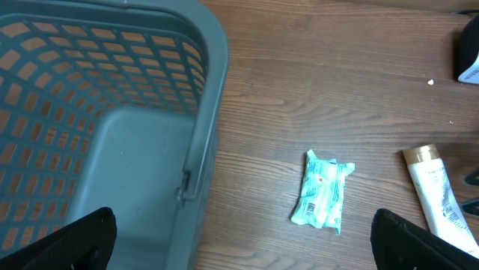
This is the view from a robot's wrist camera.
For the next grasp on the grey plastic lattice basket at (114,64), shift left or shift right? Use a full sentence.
Horizontally, the grey plastic lattice basket at (114,64) is offset from the gripper to the left.
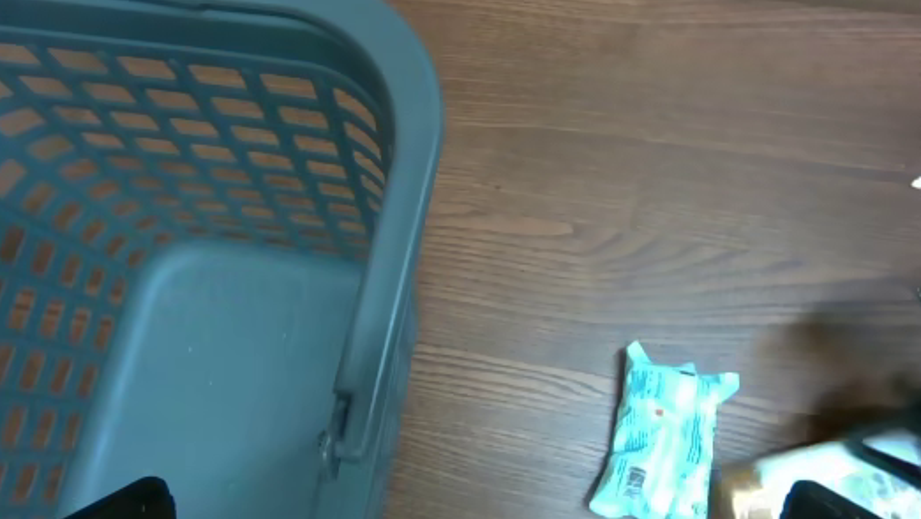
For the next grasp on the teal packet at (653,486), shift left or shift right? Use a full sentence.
Horizontally, the teal packet at (653,486) is offset from the gripper to the right.
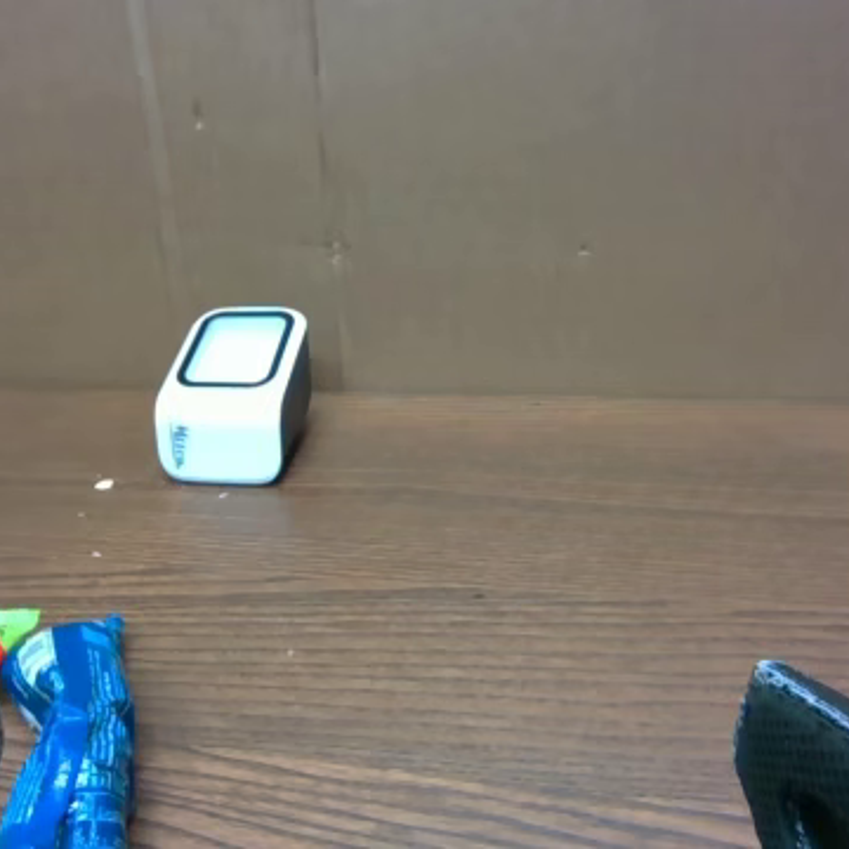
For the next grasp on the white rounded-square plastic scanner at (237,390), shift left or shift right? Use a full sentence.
Horizontally, the white rounded-square plastic scanner at (237,390) is offset from the gripper to the left.
